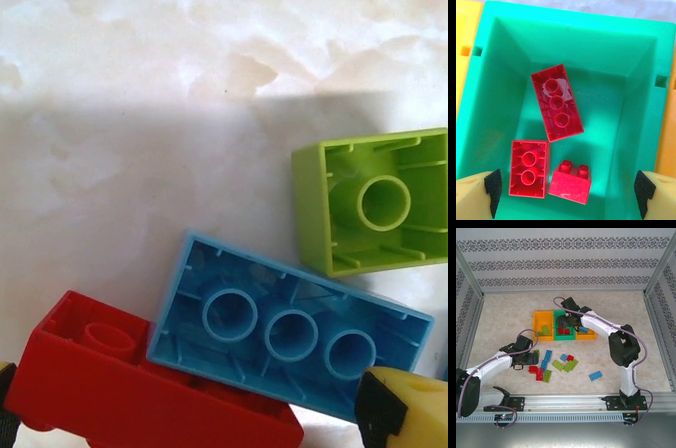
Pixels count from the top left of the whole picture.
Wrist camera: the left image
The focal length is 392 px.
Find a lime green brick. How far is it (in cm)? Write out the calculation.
Pixel: (376, 199)
Edge pixels: (368, 136), (383, 271)
Size in pixels = √((383 − 368)² + (271 − 136)²) = 136 px
True size ≈ 3.2 cm
Distance = focal length × true size ÷ size in pixels = 392 × 3.2 ÷ 136 = 9.2 cm
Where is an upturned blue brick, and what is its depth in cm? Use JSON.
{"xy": [291, 332], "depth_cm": 10.0}
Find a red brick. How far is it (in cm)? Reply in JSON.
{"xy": [132, 392], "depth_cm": 8.0}
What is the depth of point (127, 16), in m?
0.104
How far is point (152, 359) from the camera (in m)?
0.085
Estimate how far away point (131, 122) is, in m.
0.107
